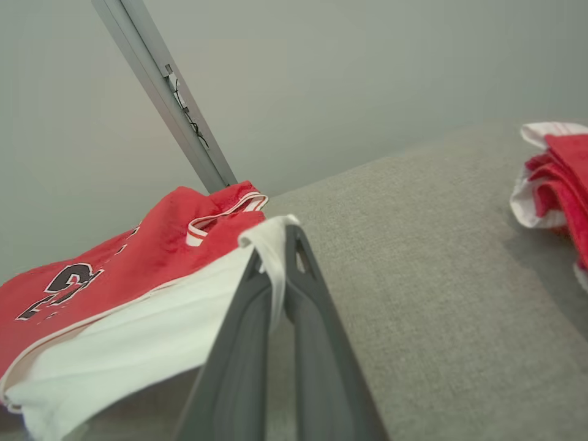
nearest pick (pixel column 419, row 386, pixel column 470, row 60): pixel column 419, row 386
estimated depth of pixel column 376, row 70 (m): 0.504
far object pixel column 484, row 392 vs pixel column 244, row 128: pixel column 244, row 128
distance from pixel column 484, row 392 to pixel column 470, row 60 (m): 0.562
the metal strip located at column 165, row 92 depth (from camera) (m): 0.498
